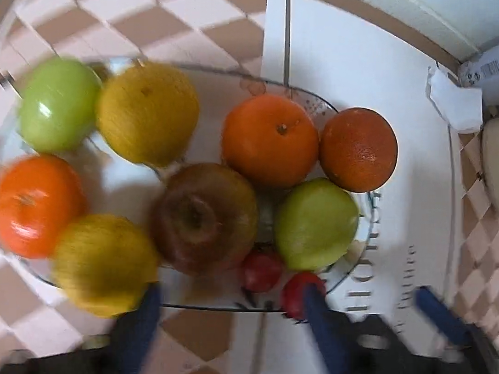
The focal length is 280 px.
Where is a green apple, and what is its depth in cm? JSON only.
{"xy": [316, 225], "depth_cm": 15.3}
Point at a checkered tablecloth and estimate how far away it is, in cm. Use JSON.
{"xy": [193, 342], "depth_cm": 19.1}
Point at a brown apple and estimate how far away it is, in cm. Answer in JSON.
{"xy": [204, 218], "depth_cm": 13.2}
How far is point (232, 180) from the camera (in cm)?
14.4
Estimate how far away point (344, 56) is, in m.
0.228
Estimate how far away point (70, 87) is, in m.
0.126
